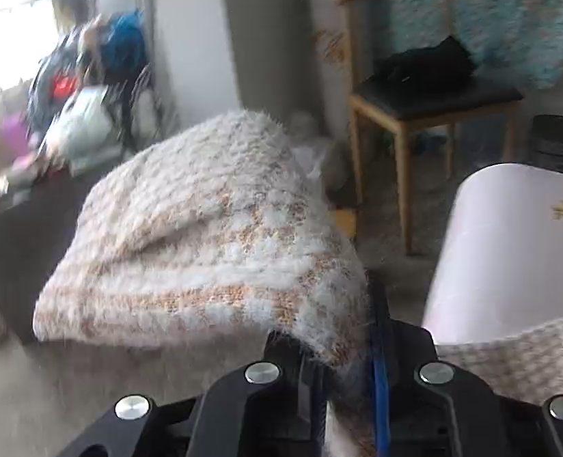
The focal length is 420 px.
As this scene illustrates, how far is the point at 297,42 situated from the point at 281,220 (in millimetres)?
1645

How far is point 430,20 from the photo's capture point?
4.625 ft

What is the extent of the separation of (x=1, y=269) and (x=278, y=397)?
1237mm

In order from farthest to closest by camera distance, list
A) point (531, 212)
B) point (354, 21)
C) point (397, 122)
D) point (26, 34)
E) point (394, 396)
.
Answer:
point (26, 34), point (354, 21), point (397, 122), point (531, 212), point (394, 396)

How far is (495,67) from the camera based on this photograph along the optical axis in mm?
1372

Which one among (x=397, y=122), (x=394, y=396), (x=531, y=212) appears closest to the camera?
(x=394, y=396)

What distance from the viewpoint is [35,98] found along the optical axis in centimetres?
155.8

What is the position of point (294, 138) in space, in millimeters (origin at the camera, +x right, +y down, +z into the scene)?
(47, -335, 1540)

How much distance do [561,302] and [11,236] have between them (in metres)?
1.216

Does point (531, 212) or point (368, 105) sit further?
point (368, 105)

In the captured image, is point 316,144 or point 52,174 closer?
point 52,174

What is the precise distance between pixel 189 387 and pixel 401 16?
1.483 meters

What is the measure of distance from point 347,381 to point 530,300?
1.025 feet

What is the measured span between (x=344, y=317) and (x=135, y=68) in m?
1.749

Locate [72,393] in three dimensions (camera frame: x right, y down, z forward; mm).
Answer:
(-555, 430, 936)

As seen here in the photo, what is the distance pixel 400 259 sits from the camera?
3.802 ft

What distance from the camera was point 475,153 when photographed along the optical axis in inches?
58.17

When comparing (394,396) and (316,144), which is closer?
(394,396)

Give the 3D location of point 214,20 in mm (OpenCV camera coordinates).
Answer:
(-238, -667, 1237)

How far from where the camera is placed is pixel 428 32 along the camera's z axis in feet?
4.710

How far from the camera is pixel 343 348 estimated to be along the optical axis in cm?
8.4

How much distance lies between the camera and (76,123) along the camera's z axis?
1.090 metres

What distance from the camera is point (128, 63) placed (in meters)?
1.536
